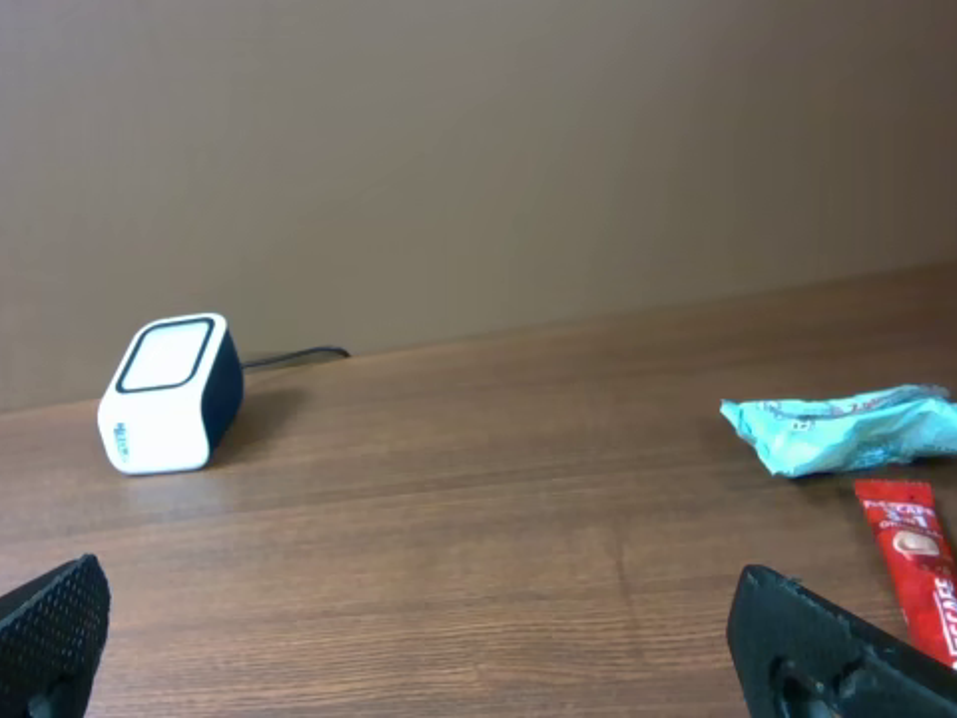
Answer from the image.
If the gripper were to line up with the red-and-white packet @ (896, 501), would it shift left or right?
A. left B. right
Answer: B
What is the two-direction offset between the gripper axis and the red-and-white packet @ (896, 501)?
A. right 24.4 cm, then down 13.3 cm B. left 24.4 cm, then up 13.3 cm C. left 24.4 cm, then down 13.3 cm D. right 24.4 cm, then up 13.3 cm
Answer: A
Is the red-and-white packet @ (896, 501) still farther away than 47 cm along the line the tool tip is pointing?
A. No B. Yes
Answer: A
